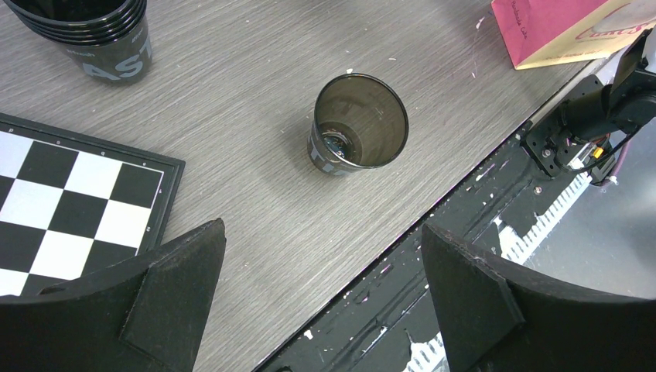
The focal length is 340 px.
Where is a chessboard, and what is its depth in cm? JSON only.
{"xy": [87, 187], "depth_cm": 28.8}
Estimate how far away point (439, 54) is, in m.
0.451
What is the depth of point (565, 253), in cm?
44.5
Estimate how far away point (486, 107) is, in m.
0.457
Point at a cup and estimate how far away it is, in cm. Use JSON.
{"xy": [360, 128], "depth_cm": 35.9}
